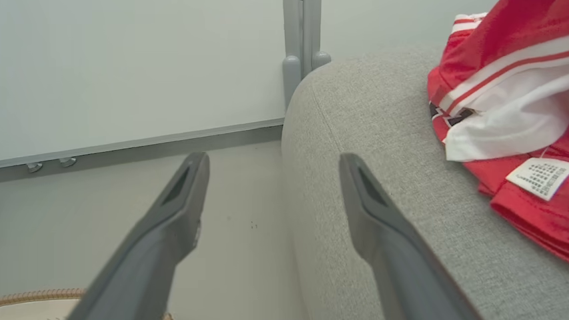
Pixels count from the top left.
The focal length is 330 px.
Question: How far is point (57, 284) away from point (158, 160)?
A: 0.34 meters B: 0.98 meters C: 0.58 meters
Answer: A

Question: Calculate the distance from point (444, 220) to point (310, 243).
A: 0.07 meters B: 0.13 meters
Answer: B

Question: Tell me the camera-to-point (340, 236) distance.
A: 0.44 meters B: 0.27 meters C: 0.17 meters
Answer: B

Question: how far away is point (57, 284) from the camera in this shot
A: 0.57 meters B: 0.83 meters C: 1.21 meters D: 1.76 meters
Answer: A

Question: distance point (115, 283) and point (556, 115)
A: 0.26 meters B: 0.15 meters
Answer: A

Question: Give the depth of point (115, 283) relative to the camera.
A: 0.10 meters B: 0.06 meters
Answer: B

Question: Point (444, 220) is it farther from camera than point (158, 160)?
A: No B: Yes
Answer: A

